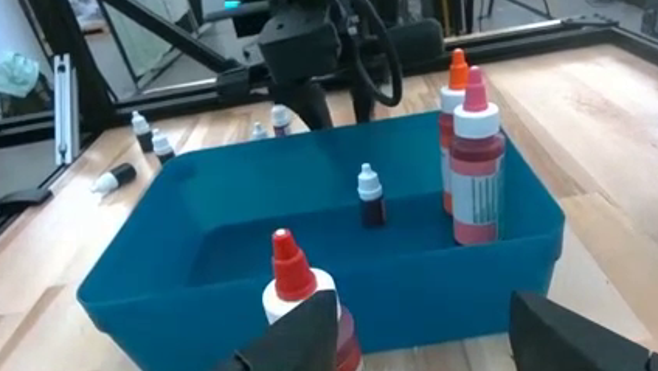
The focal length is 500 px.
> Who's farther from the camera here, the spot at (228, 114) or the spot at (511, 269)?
The spot at (228, 114).
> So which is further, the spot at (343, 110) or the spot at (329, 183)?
The spot at (343, 110).
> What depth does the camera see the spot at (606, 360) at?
6.8 centimeters.
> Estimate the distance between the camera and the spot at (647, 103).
49.9 centimeters.
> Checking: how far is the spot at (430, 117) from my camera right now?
38.7 centimeters.
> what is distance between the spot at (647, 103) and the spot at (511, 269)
37.5 centimeters.
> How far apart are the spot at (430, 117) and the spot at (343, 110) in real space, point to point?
27.5 centimeters.
